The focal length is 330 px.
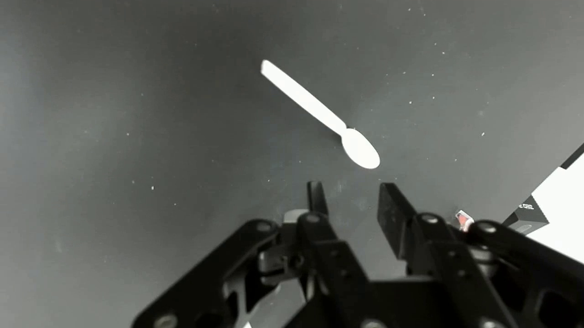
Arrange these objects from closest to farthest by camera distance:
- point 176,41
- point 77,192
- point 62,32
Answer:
point 62,32 → point 176,41 → point 77,192

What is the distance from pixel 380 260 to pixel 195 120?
299mm

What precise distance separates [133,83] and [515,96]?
36.6 cm

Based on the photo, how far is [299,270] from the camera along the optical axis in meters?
0.12

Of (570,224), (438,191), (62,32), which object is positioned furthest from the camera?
(570,224)

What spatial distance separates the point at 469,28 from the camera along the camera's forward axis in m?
0.28

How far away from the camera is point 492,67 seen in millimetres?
314

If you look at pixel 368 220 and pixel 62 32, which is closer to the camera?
pixel 62 32

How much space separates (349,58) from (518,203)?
1.362ft

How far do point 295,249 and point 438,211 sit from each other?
0.34 meters

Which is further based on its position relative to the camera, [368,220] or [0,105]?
[368,220]

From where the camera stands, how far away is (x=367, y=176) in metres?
0.32

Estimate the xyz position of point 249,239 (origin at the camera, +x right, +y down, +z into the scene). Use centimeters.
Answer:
(-1.5, 2.5, 11.3)

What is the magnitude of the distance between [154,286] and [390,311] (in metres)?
0.25

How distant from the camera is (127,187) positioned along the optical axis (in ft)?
0.72

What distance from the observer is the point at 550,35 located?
328mm

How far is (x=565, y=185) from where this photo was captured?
0.84 m

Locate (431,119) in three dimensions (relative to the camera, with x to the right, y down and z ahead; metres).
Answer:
(0.130, -0.044, 0.316)

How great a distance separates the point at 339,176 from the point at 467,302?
0.23 metres

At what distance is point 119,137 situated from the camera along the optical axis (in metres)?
0.20

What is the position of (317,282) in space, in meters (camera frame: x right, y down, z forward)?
(0.007, 0.033, 0.095)

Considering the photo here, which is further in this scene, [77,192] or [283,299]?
[283,299]

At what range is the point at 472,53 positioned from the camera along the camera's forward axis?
29.4cm
